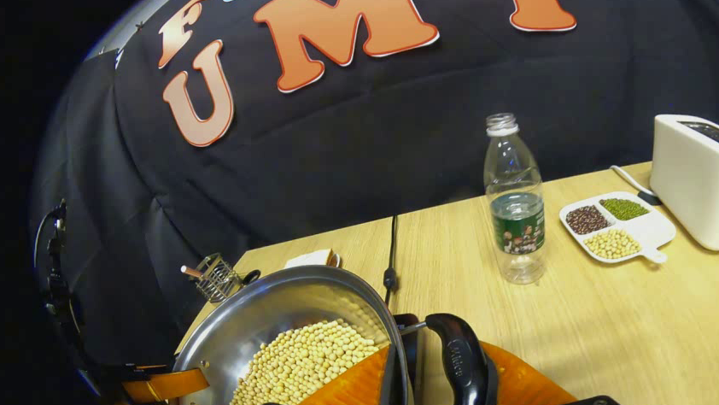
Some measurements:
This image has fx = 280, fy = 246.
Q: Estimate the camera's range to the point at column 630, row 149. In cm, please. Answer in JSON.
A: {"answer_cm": 38.1}
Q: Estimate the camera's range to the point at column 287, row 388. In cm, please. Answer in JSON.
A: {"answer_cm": 17.8}
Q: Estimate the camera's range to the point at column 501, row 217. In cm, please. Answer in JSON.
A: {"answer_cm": 23.3}
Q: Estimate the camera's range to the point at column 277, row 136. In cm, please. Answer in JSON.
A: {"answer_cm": 55.6}
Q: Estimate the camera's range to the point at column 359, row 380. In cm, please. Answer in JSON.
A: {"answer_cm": 9.1}
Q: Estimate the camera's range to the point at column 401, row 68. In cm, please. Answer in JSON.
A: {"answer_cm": 44.7}
